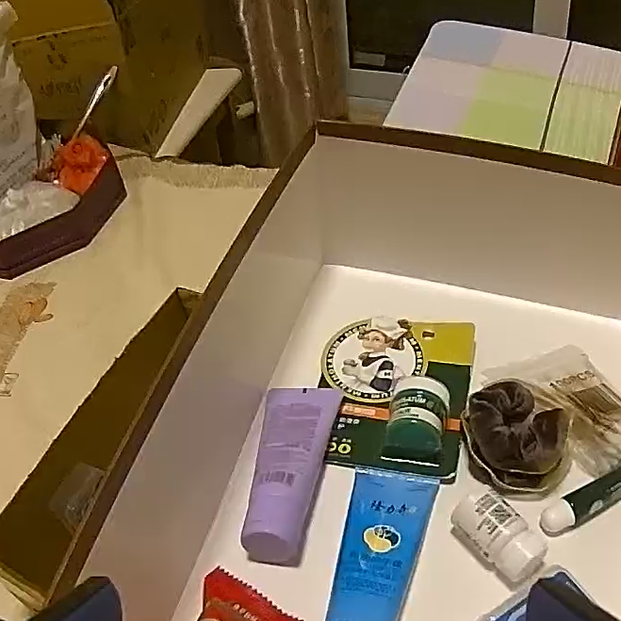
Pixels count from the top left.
Question: Would a leftward swipe starting at the purple tube at (x=289, y=471), as seen by the camera, head toward the small white bottle at (x=497, y=532)?
Answer: No.

Question: From the camera's view, which side of the purple tube at (x=289, y=471) faces away from the green jar at (x=416, y=419), left or right, so a sideways reach there won't hit the green jar at (x=416, y=419)?
Answer: Left.

Question: If a marble started at the green jar at (x=416, y=419) and rolled straight toward the right edge of the photo, would it cross the photo's centre line?
Answer: No.

Question: Would shifting the small white bottle at (x=497, y=532) a little to the left in the picture bring it closer to the green-capped stick at (x=605, y=490) there?
Answer: No.

